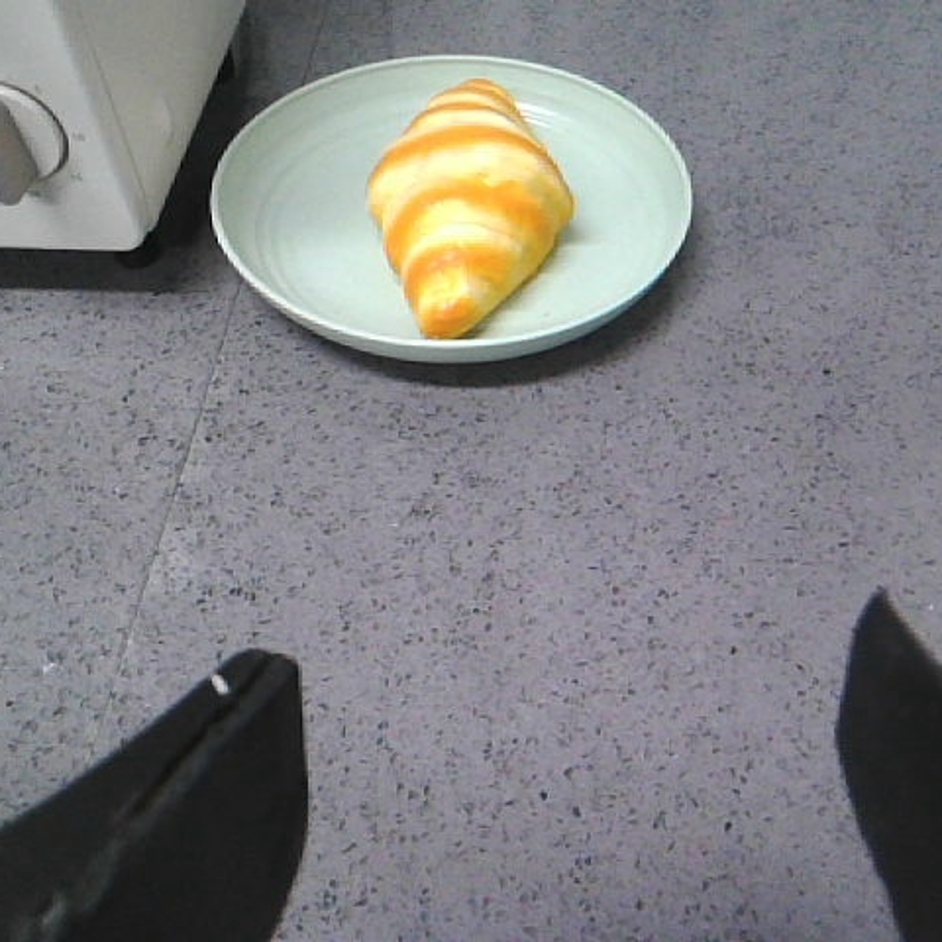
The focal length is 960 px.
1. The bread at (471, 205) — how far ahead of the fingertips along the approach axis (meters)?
0.278 meters
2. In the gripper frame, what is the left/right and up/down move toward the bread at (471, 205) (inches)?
1.3 inches left and 1.1 inches up
